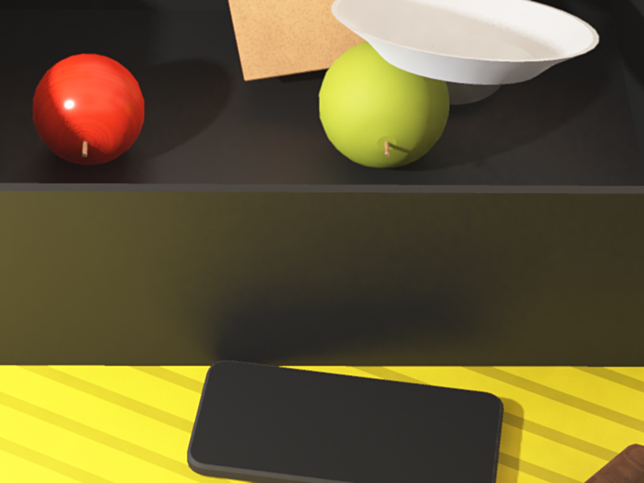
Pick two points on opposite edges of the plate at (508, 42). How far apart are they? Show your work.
Real size: about 12.3 cm
Opposite edges: (369, 42), (597, 42)
Apparent size = 597 - 369 = 228 px
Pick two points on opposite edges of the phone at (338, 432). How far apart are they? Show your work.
Real size: about 14.9 cm
Opposite edges: (196, 415), (498, 452)
Apparent size = sqrt((498 - 196)^2 + (452 - 415)^2) = 304 px
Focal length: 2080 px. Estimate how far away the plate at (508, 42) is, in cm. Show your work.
Distance = focal length * real size / apparent size = 2080 * 12.3 / 228 = 112.2 cm
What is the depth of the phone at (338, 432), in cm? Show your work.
Distance = focal length * real size / apparent size = 2080 * 14.9 / 304 = 101.9 cm
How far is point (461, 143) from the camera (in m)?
1.187
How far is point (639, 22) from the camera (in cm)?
118.6
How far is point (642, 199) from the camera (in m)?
0.987
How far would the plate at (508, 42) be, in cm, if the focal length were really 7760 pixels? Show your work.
Distance = focal length * real size / apparent size = 7760 * 12.3 / 228 = 418.6 cm
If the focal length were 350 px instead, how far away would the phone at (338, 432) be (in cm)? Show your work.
Distance = focal length * real size / apparent size = 350 * 14.9 / 304 = 17.2 cm
